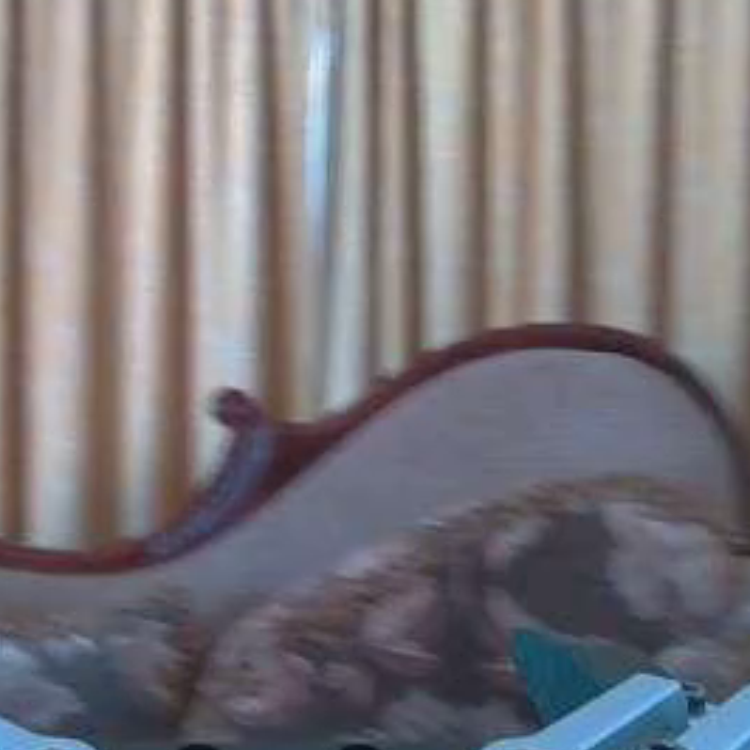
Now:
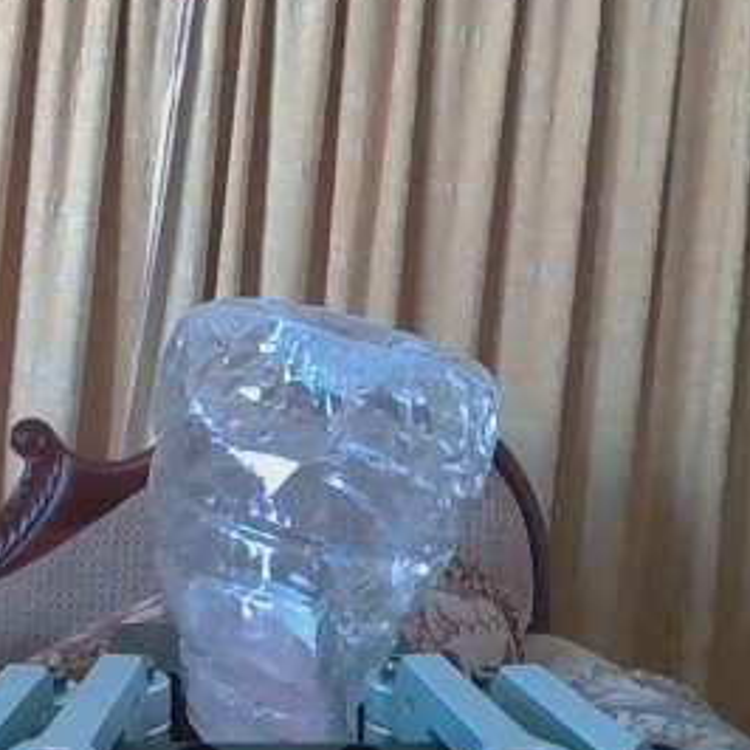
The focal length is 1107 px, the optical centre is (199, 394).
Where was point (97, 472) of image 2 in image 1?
[295, 433]
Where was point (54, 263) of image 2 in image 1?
[224, 238]
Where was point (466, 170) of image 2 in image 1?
[625, 101]
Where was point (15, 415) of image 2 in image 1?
[202, 387]
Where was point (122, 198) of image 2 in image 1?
[283, 168]
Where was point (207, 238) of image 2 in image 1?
[369, 198]
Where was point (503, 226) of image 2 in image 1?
[668, 154]
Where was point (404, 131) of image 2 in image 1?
[558, 69]
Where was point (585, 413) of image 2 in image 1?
out of view
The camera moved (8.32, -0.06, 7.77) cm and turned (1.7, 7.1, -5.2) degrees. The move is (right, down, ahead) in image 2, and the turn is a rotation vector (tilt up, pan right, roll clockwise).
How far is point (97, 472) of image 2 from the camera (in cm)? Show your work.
In image 1: (295, 433)
Lens distortion: small
With the camera's turn undone = (295, 433) rotated by (-1.7, -7.1, 5.2) degrees = (152, 468)
Parallax in x = 152 - 97 = 55 px
Pixels from centre = 152 - 199 = -47 px
Depth = (focal length * move right - pixels from centre * move ahead) / parallax = (1107 * 8.32 - (-47) * 7.77) / 55 = (9210.24 - (-365.19)) / 55 = 9575.43 / 55 = 174.1 cm
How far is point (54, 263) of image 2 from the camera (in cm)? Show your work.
In image 1: (224, 238)
Lens distortion: small
With the camera's turn undone = (224, 238) rotated by (-1.7, -7.1, 5.2) degrees = (99, 267)
Parallax in x = 99 - 54 = 45 px
Pixels from centre = 99 - 199 = -100 px
Depth = (focal length * move right - pixels from centre * move ahead) / parallax = (1107 * 8.32 - (-100) * 7.77) / 45 = (9210.24 - (-777)) / 45 = 9987.24 / 45 = 221.9 cm
